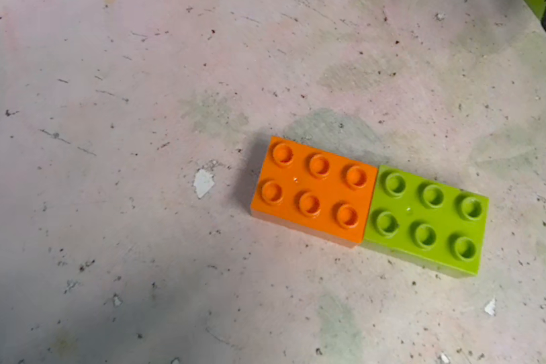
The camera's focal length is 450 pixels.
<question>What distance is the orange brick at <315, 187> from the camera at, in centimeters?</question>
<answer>18.7 cm</answer>
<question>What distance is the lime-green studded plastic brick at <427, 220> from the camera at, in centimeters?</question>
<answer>18.4 cm</answer>
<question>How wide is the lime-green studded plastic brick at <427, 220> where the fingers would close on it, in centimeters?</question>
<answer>3.0 cm</answer>
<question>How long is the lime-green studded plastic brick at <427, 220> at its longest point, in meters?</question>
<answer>0.047 m</answer>
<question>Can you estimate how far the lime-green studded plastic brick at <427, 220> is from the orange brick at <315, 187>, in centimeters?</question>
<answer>4.7 cm</answer>
